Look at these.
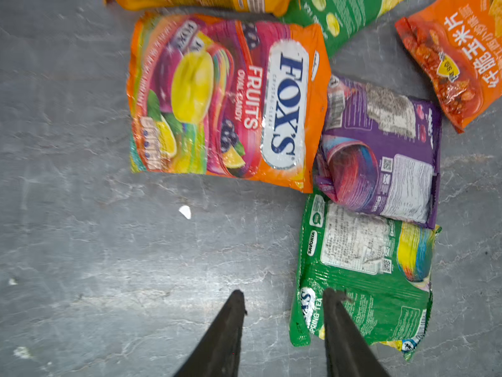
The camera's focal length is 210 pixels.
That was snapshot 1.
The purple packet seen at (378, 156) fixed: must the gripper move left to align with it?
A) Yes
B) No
B) No
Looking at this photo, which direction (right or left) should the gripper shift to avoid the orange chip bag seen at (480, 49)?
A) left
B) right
A) left
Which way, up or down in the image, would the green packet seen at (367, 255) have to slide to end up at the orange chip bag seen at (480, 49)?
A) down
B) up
B) up
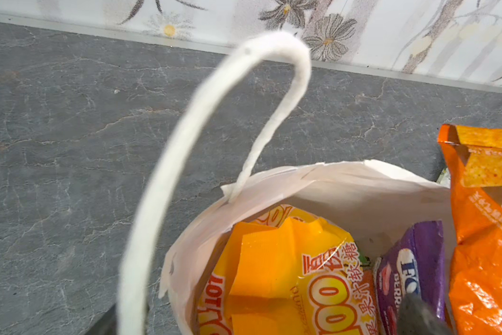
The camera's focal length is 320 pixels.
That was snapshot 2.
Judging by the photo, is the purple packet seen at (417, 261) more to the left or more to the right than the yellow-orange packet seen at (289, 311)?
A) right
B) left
A) right
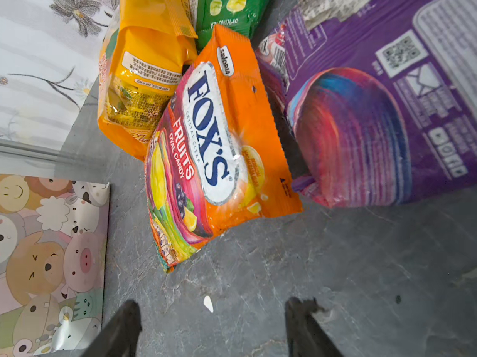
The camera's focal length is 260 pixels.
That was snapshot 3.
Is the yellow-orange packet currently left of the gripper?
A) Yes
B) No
A) Yes
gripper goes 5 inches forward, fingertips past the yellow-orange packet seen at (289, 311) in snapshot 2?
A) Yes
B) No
A) Yes
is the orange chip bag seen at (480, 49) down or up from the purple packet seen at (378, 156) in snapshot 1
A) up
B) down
A) up
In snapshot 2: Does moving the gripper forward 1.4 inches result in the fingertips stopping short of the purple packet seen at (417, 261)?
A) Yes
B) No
A) Yes
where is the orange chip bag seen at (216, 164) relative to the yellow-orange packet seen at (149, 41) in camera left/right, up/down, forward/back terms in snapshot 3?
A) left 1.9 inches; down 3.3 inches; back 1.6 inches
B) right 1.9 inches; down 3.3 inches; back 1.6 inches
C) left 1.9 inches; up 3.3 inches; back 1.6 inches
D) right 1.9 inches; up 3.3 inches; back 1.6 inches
B) right 1.9 inches; down 3.3 inches; back 1.6 inches
